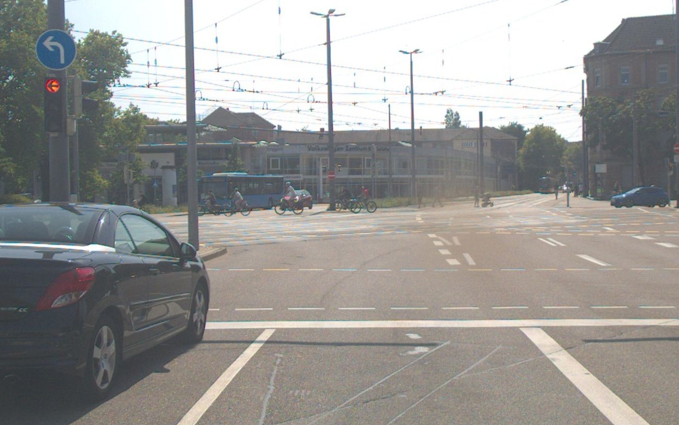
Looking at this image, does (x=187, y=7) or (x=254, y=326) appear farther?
(x=187, y=7)

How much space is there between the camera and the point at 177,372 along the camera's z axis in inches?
286

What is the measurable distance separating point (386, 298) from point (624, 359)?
16.0 feet

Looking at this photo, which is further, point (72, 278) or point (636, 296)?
point (636, 296)

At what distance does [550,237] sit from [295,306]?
1743 cm

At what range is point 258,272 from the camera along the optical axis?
16424 mm

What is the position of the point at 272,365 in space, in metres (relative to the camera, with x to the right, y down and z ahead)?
(-0.60, 1.29, 7.54)

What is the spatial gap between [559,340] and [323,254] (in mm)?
12510

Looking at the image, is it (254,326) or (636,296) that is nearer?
(254,326)

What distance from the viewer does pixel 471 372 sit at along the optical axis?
24.0ft

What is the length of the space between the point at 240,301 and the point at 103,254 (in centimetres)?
573

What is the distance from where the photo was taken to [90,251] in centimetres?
636

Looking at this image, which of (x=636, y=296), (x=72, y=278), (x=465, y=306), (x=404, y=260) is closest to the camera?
(x=72, y=278)

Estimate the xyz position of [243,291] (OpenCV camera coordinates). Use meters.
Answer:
(-1.48, 1.17, 13.16)

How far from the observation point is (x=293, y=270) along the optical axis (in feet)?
55.6

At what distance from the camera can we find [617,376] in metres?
7.16

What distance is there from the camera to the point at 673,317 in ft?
34.9

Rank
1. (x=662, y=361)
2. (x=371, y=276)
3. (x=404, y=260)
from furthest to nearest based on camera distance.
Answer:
(x=404, y=260) > (x=371, y=276) > (x=662, y=361)

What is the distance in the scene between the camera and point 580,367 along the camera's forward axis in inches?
298

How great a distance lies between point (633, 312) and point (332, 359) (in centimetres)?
502

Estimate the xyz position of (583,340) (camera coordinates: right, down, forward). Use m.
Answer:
(2.56, 1.28, 8.85)

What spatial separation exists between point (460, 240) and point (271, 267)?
9.73 meters

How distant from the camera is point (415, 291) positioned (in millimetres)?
13198
